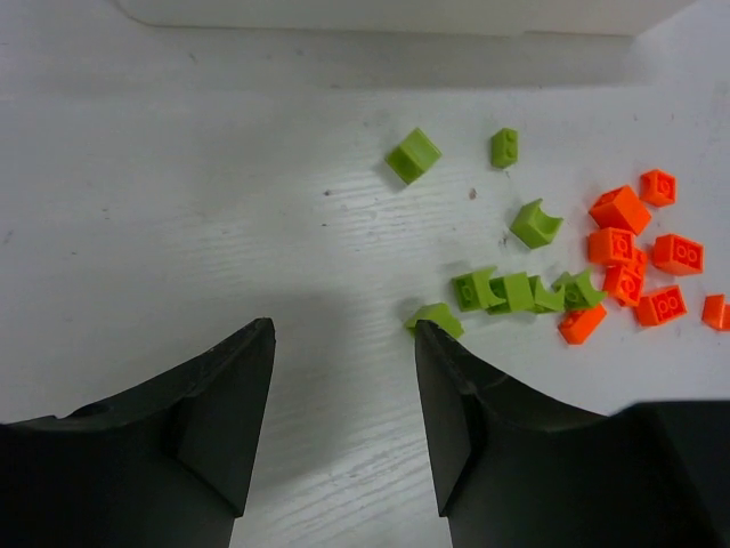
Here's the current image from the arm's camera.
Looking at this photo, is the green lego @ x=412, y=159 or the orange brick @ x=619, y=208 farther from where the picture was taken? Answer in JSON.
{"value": "orange brick"}
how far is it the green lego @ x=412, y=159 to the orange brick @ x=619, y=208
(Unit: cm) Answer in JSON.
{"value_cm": 11.4}
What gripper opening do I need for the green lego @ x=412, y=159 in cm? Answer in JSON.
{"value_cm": 1.9}
